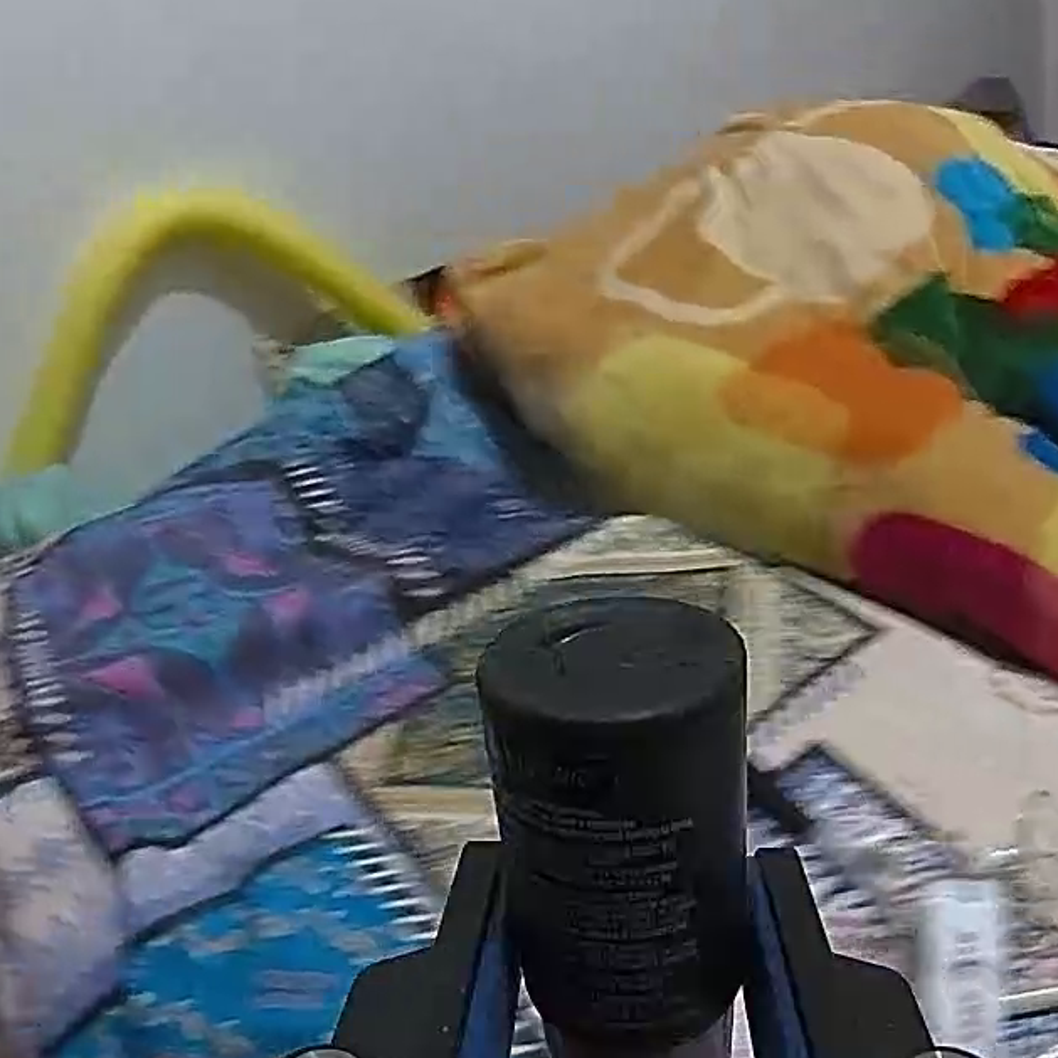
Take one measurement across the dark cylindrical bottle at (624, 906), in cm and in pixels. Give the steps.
True span ≈ 2.6 cm
Opposite edges: (505, 909), (749, 903)
Span in the image = √((749 − 505)² + (909 − 903)²) = 244 px
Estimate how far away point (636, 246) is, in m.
0.757
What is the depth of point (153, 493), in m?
0.621
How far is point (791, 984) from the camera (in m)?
0.093
